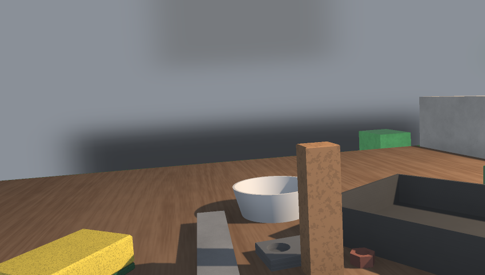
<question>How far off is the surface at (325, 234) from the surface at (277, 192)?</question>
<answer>236 mm</answer>
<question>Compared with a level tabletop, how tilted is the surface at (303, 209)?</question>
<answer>90 degrees</answer>
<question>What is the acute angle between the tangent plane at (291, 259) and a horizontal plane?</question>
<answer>89 degrees</answer>
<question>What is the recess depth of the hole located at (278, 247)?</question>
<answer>6 mm</answer>
